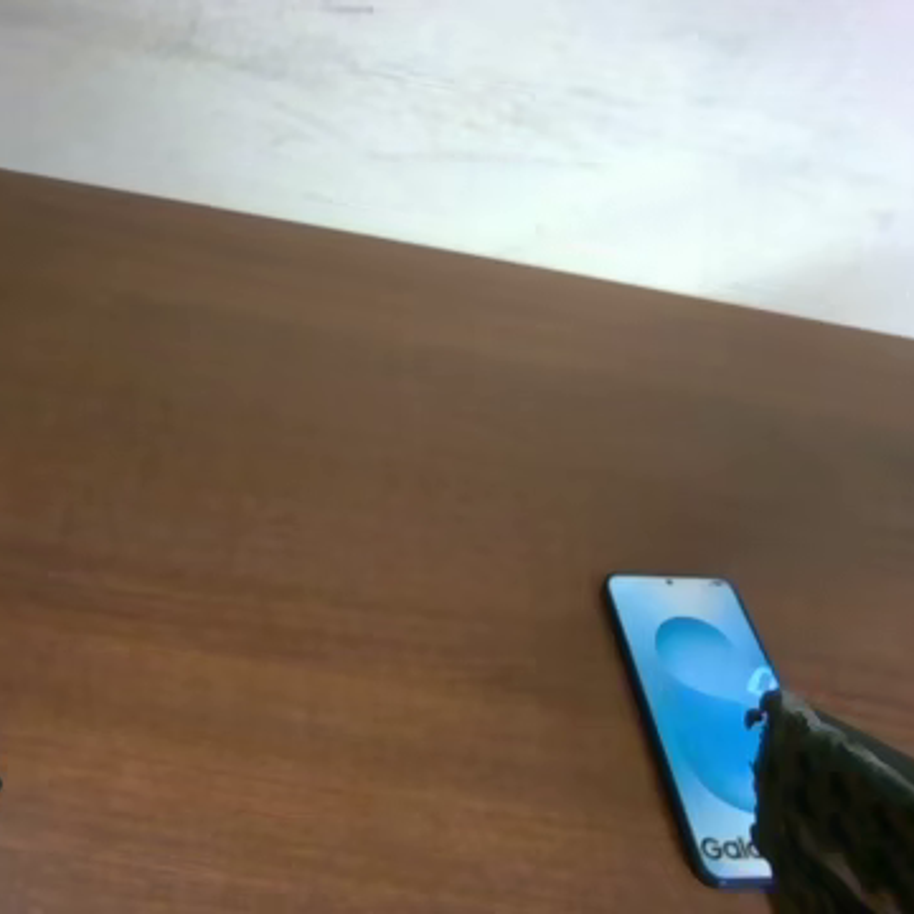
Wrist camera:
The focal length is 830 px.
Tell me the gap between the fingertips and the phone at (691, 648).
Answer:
About 36.1 cm.
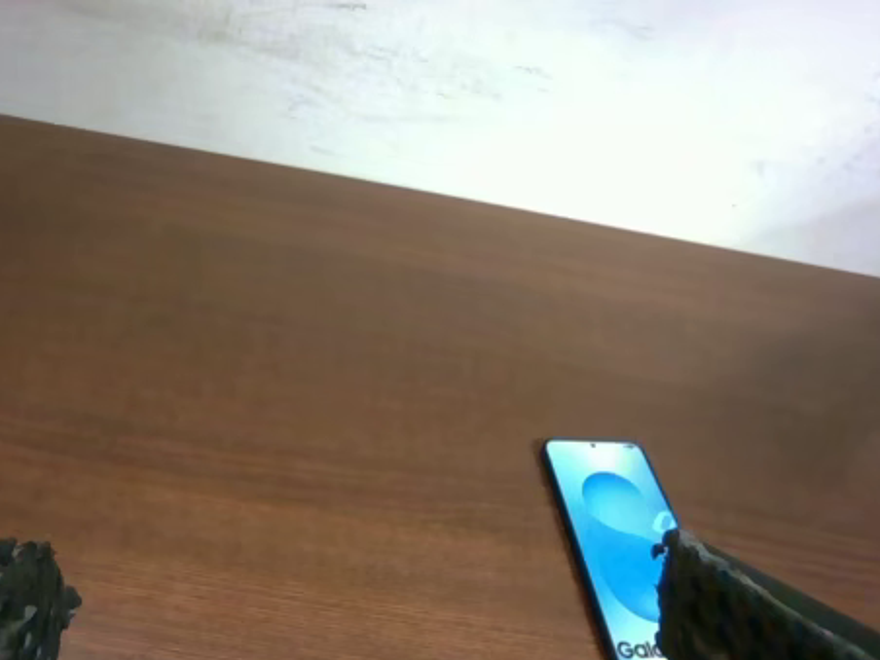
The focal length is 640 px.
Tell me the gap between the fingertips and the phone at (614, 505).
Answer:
About 35.7 cm.
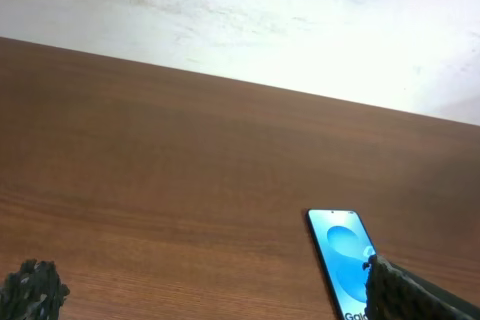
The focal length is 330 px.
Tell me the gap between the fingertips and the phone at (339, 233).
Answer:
About 36.4 cm.
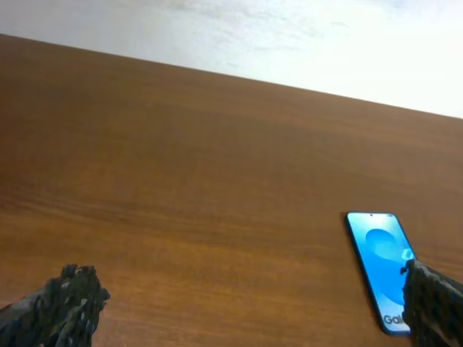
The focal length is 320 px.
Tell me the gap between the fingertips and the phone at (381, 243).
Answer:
About 36.0 cm.
